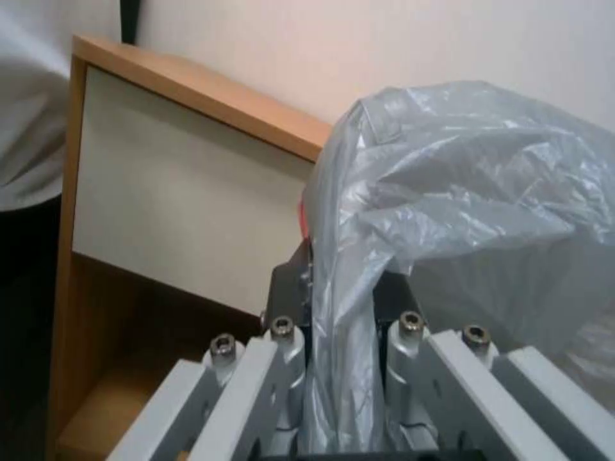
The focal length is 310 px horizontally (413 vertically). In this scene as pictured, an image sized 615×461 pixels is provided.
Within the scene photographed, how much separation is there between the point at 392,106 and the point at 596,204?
0.309 feet

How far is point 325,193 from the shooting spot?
0.133 meters

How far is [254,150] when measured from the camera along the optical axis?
1.060 feet

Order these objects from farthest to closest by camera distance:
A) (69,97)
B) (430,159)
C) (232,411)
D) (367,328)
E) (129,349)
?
(129,349)
(69,97)
(430,159)
(367,328)
(232,411)

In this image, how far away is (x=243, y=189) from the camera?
0.333 meters

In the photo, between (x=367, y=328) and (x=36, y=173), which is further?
(x=36, y=173)

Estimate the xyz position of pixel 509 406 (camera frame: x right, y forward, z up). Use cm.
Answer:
(4.4, 6.7, -2.8)

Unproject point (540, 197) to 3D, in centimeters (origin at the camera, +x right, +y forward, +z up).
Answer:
(10.5, 13.8, 1.3)

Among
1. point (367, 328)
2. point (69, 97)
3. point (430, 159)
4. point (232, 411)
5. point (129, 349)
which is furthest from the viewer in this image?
point (129, 349)

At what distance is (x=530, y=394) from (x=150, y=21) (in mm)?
681

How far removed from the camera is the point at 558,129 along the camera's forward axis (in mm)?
137

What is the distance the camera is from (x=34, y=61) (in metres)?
0.317

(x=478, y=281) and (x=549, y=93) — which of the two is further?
(x=549, y=93)

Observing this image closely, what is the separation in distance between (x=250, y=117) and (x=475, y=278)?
9.12 inches

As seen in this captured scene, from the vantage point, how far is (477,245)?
0.432 ft

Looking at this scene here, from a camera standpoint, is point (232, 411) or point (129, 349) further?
point (129, 349)

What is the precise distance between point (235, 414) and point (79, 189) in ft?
1.119

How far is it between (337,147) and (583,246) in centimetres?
11.5

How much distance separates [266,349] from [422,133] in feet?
0.323

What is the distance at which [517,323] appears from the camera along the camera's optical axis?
15.7 cm

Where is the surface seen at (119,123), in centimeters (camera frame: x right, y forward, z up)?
(-18.7, 30.7, 8.4)

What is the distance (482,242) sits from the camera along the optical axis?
0.432ft

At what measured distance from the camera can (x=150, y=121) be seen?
0.309 m
